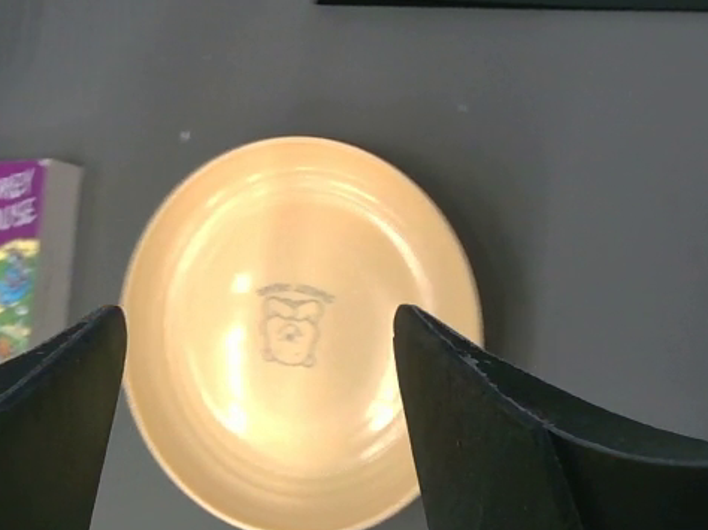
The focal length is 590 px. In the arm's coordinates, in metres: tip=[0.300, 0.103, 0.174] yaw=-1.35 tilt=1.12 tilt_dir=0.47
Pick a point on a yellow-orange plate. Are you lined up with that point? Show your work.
Yellow-orange plate: at (271, 270)
Spot straight below the gripper: (406, 332)
Gap right in the image ≈ -0.072 m
Gap up in the image ≈ 0.035 m
Image right, in the arm's axes = (cos(yaw), sin(yaw)) = (cos(-1.35), sin(-1.35)) = (0.219, -0.976)
Image up, in the arm's axes = (-sin(yaw), cos(yaw)) = (0.976, 0.219)
Move = gap right × image right + gap up × image up = -0.072 × (0.219, -0.976) + 0.035 × (0.976, 0.219) = (0.018, 0.078) m
Goal = tip + move = (0.300, 0.103) + (0.018, 0.078) = (0.318, 0.181) m
Distance to move = √(0.018² + 0.078²) = 0.080 m
Lined up (within 0.02 m)? 0.080 ≥ 0.02, so no
